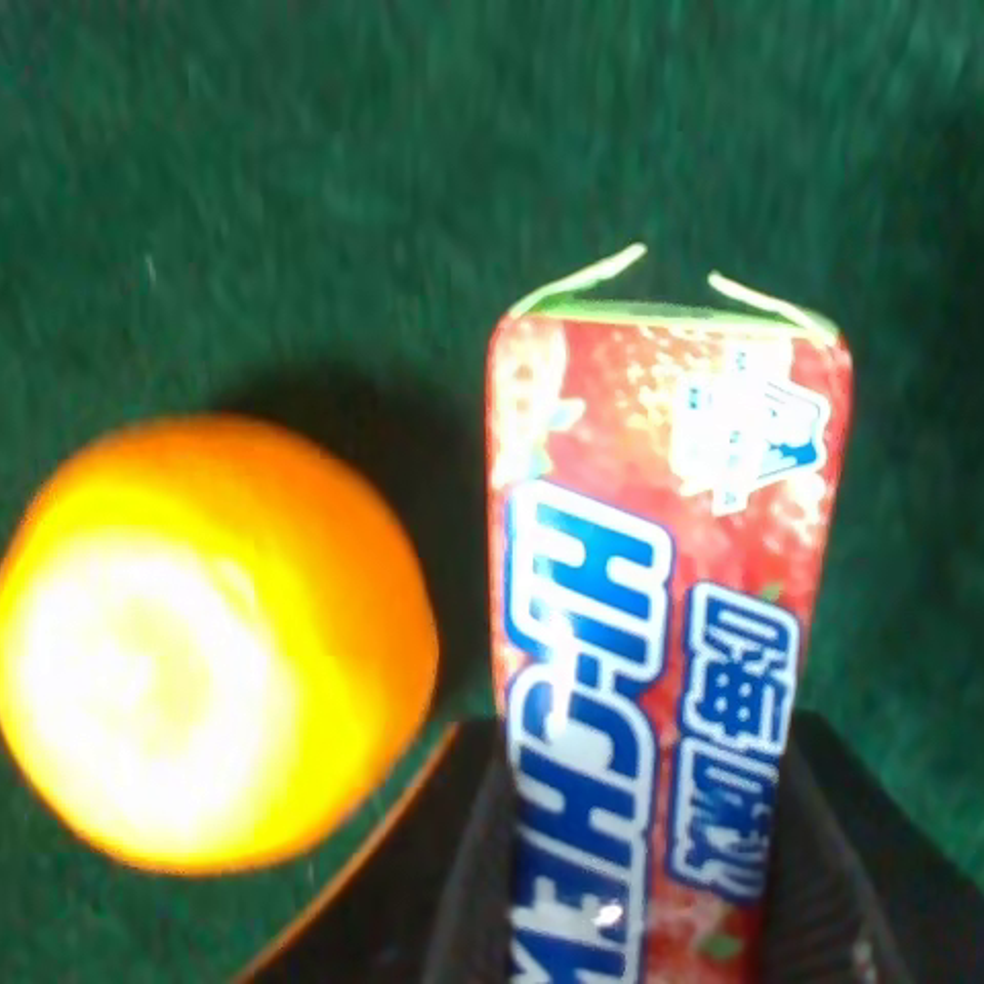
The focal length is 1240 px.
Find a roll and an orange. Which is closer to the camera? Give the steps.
Roll: pixel (665, 595), depth ≈ 10.1 cm
Orange: pixel (203, 636), depth ≈ 19.1 cm
Depths: 10.1 < 19.1
Closer: roll
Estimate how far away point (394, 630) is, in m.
0.205
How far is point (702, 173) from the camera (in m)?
0.227
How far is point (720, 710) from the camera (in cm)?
10.3
